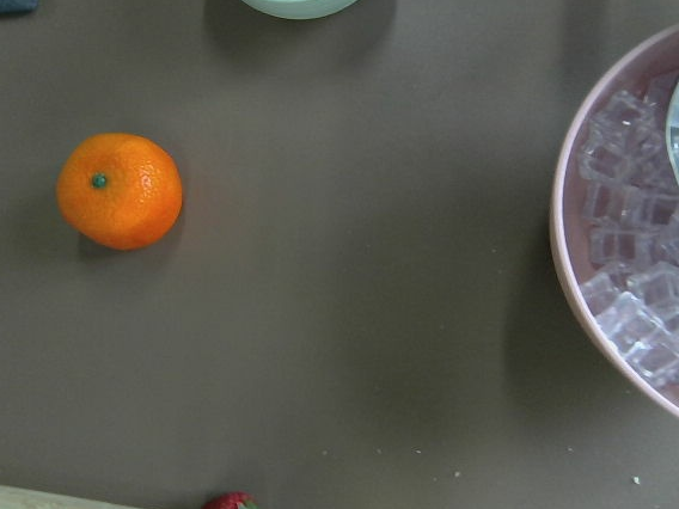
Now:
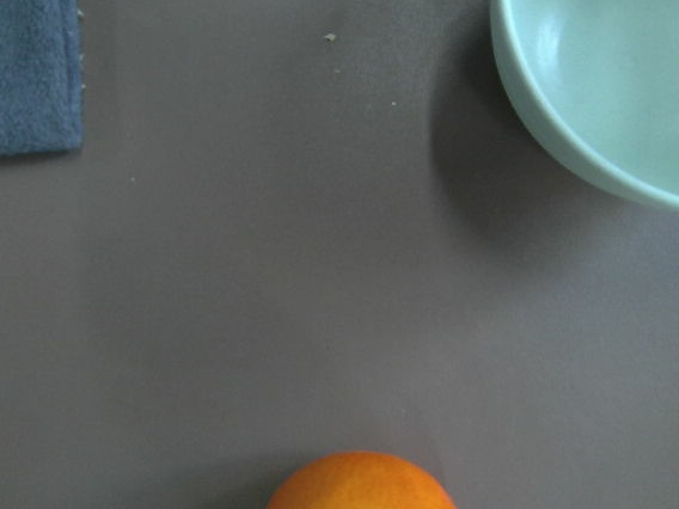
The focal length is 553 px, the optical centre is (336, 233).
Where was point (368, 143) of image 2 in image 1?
[173, 7]
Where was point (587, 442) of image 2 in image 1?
[268, 160]
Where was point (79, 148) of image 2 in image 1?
[34, 10]
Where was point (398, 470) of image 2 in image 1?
[141, 137]
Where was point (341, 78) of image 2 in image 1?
out of view
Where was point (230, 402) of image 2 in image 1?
[87, 132]
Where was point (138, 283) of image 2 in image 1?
[52, 74]
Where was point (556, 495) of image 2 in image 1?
[247, 186]
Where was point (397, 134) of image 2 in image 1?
[188, 2]
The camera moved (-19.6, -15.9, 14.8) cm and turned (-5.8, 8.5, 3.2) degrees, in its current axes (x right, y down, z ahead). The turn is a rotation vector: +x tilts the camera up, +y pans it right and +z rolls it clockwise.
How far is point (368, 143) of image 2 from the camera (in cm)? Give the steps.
Same point in image 1: (173, 7)
Lens distortion: small
Without the rotation = (173, 7) rotated by (5.8, -8.5, -3.2) degrees = (52, -65)
Parallax in x = 52 - 368 = -316 px
Pixels from centre = 52 - 336 = -284 px
Depth = (focal length * move right - pixels from centre * move ahead) / parallax = (553 * (-19.6) - (-284) * 14.8) / (-316) = (-10838.8 - (-4203.2)) / (-316) = -6635.6 / (-316) = 21.0 cm
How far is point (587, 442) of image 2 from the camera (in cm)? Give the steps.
Same point in image 1: (268, 160)
Lens distortion: small
Without the rotation = (268, 160) rotated by (5.8, -8.5, -3.2) degrees = (175, 105)
Parallax in x = 175 - 587 = -412 px
Pixels from centre = 175 - 336 = -161 px
Depth = (focal length * move right - pixels from centre * move ahead) / parallax = (553 * (-19.6) - (-161) * 14.8) / (-412) = (-10838.8 - (-2382.8)) / (-412) = -8456 / (-412) = 20.5 cm
